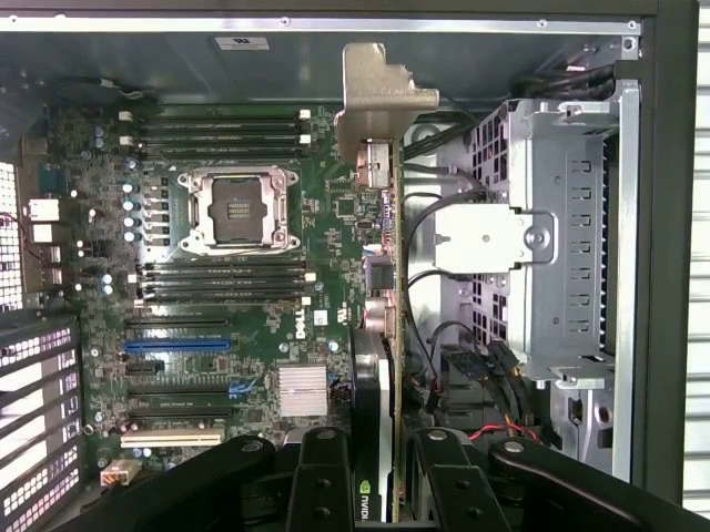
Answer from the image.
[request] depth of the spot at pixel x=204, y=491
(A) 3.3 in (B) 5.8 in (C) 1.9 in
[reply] (A)
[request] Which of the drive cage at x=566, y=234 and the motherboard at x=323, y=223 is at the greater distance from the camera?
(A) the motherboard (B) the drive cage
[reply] (A)
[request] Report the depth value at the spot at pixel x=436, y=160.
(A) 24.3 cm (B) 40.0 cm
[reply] (B)
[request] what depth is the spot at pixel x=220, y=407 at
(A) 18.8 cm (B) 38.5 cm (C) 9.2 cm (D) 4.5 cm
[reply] (B)
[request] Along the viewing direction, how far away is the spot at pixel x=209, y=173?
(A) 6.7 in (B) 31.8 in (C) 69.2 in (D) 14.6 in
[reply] (D)
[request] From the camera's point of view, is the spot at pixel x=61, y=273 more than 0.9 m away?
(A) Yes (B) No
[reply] (B)
